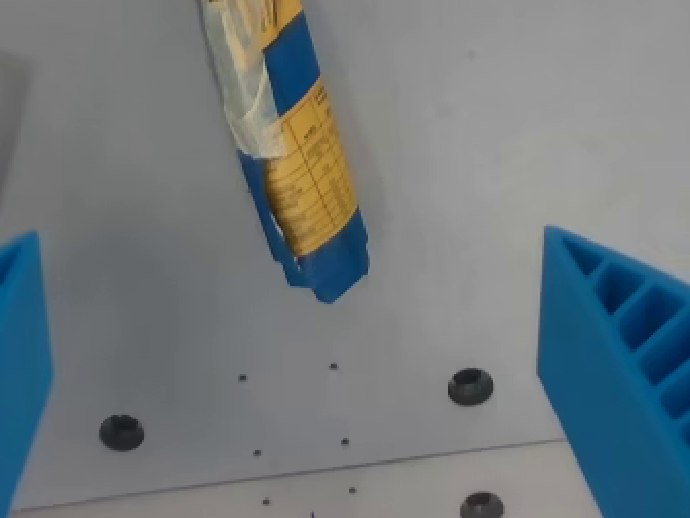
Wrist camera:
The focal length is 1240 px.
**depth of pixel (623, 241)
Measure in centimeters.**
I'd say 47.0 centimeters.

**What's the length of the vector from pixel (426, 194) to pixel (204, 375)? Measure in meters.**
Approximately 0.114 meters.

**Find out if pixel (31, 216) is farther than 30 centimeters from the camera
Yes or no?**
yes

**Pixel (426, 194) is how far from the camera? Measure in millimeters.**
It's about 456 millimeters away.

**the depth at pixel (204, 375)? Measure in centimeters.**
Depth: 48.5 centimeters.

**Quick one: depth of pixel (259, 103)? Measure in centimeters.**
Roughly 40.0 centimeters.

